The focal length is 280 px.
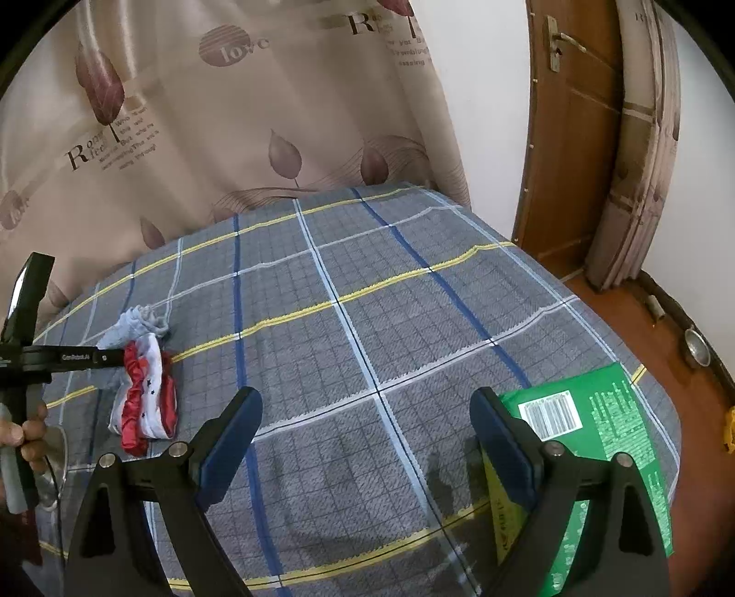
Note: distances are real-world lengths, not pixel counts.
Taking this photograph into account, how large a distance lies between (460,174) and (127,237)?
1.929ft

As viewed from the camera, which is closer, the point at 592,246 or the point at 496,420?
the point at 496,420

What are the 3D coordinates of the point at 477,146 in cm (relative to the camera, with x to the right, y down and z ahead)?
(24.8, -36.8, 51.5)

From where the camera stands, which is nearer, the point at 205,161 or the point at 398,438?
the point at 398,438

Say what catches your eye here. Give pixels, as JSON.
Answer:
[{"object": "green packet", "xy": [597, 427]}]

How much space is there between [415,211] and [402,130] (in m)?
0.19

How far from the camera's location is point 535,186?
0.64m

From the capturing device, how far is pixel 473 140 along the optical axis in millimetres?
502

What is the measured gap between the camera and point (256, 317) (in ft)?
0.89

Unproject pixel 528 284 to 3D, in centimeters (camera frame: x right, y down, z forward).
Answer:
(16.9, -2.9, 25.8)

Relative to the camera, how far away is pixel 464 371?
0.665ft

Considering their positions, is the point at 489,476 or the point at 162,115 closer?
the point at 489,476

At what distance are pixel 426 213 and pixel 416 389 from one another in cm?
26.5

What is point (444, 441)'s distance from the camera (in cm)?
16.6

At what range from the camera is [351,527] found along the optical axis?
0.434 feet

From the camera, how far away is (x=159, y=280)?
345mm

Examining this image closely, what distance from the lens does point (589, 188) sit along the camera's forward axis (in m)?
0.74

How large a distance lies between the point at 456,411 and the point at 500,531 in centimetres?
9.0
